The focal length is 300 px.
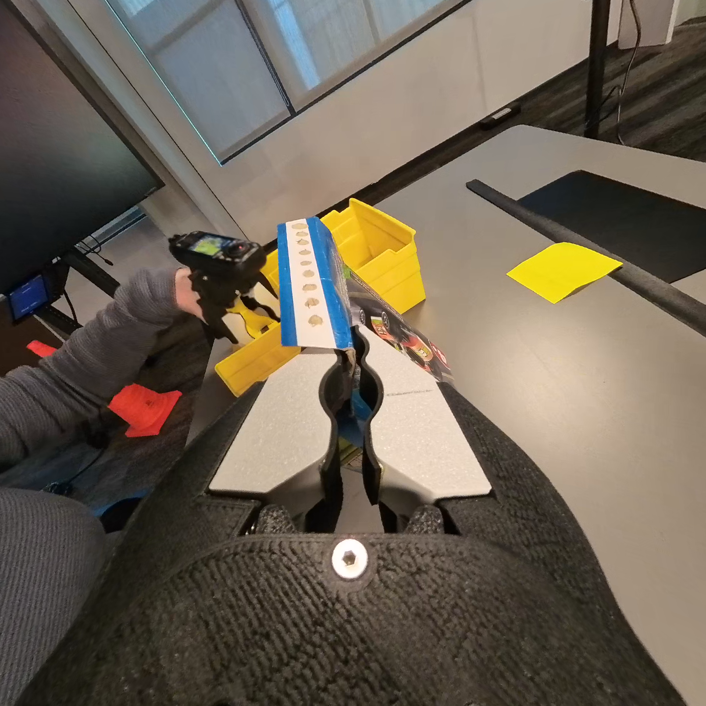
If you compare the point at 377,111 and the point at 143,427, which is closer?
the point at 143,427

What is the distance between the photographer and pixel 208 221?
2.465 metres

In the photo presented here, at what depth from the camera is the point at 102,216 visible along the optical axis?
123.3cm

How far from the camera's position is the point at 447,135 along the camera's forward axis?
2.515m

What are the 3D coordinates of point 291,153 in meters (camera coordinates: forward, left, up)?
(2.424, 0.504, 1.635)

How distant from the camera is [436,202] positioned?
0.568m

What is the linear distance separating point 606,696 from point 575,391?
26.9 centimetres

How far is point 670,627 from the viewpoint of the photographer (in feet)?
0.525

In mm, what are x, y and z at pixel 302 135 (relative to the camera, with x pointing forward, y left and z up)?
(2361, 403, 1736)

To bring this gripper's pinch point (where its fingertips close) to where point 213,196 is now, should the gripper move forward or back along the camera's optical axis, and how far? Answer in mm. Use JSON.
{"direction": "forward", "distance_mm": 2347}

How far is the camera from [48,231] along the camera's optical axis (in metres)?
1.227

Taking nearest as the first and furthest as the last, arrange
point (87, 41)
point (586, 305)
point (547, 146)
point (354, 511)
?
point (354, 511) → point (586, 305) → point (547, 146) → point (87, 41)

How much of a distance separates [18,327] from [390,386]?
271.3 centimetres

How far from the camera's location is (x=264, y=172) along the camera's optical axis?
8.124 feet

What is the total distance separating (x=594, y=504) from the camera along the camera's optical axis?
0.204 metres

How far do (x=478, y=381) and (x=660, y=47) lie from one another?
335.2 cm

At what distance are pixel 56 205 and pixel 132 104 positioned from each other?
1.358 meters

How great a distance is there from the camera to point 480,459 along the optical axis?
7.1 cm

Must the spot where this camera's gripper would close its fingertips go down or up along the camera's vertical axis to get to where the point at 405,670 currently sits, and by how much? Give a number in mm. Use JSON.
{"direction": "down", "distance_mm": 55}

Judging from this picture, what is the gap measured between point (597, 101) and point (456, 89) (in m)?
2.358

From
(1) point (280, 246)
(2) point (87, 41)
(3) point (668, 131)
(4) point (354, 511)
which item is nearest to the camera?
(1) point (280, 246)

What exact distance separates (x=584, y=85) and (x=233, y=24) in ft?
8.162

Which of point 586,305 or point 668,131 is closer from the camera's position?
point 586,305

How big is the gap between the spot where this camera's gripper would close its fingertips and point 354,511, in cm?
20.0

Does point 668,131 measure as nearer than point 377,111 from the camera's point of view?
Yes

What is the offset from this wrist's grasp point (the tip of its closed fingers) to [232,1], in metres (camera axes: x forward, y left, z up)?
(1.750, 0.774, 2.245)

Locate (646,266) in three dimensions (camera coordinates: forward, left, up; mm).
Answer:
(297, -294, 87)
